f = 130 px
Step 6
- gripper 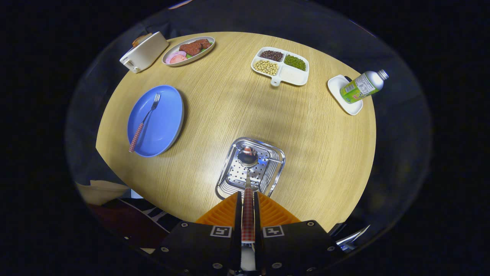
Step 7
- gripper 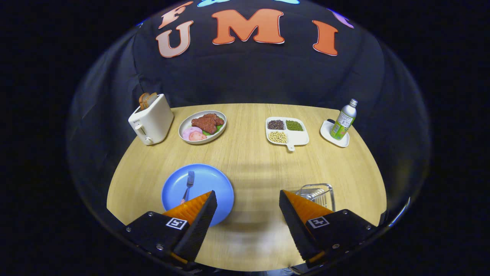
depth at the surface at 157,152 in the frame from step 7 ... 0.399 m
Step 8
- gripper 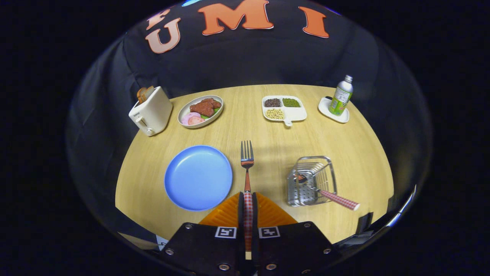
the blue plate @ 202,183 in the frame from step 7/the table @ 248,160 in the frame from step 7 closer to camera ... The blue plate
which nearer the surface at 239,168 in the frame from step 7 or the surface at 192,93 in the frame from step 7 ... The surface at 239,168 in the frame from step 7
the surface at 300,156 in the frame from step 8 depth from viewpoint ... 0.322 m
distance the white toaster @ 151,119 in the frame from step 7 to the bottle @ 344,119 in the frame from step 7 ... 0.694 m
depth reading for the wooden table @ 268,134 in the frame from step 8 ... 0.384 m
